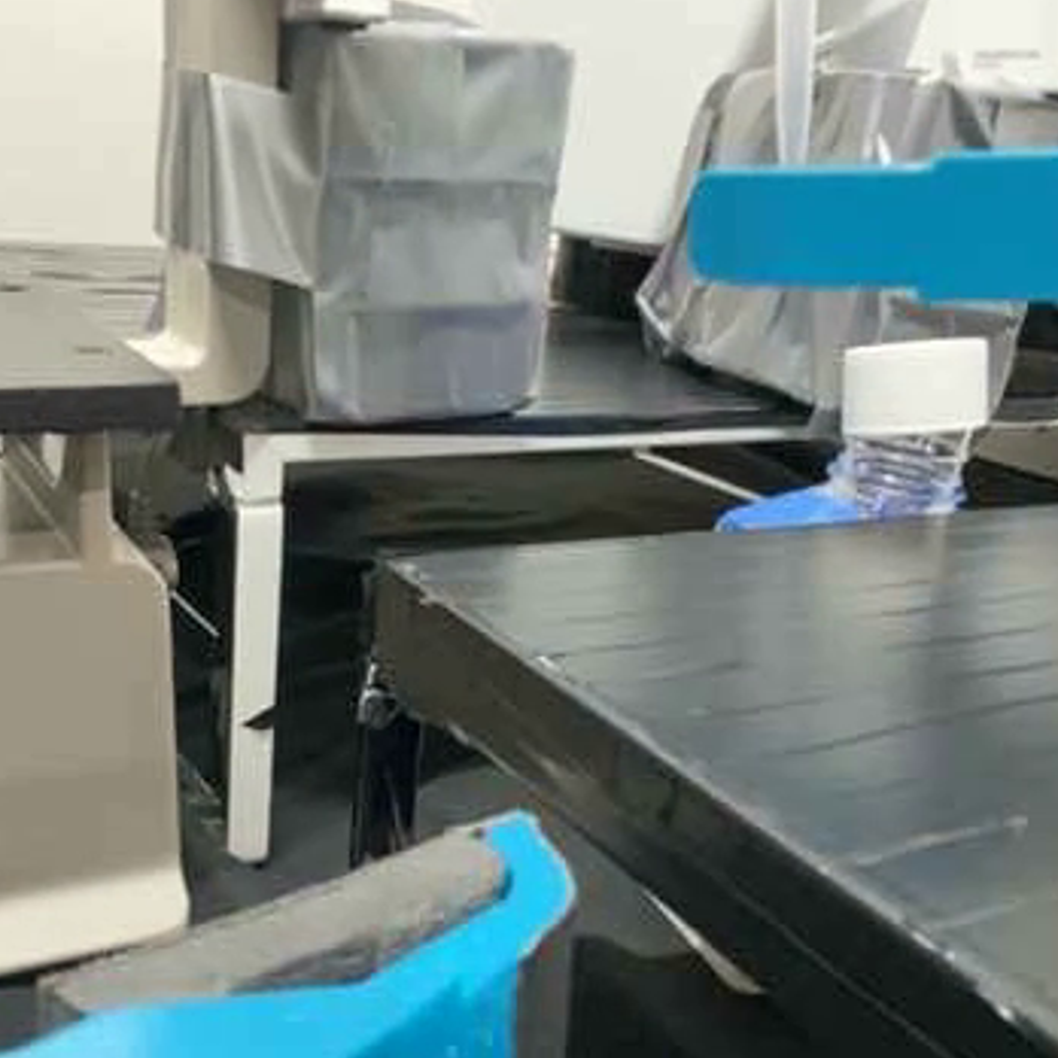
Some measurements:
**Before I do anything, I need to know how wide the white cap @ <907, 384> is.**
2.5 cm

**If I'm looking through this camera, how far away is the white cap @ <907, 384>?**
37.9 cm

